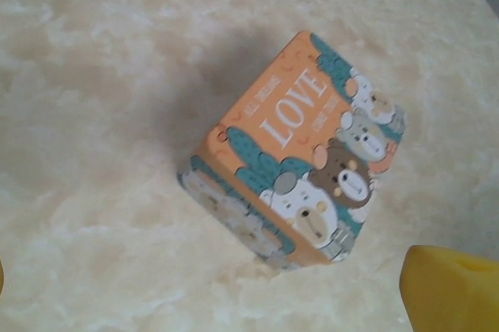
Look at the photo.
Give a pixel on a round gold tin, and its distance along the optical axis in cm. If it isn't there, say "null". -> null
